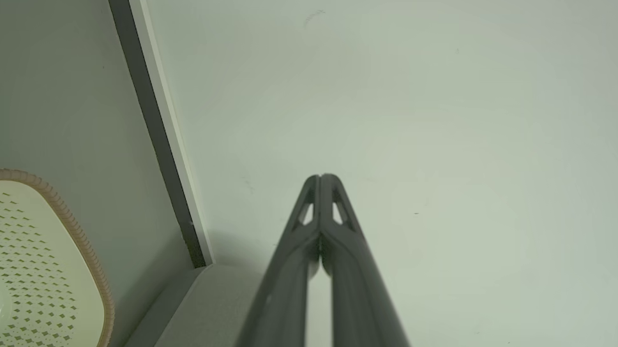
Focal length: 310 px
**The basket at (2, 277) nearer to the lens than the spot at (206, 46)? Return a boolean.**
true

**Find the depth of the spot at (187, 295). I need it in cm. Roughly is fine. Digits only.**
66

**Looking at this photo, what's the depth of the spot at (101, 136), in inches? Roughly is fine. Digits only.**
23

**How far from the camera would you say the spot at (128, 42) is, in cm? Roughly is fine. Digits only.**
58

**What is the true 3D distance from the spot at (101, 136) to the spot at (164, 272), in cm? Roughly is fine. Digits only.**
38

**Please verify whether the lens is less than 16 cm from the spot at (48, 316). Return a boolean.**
false

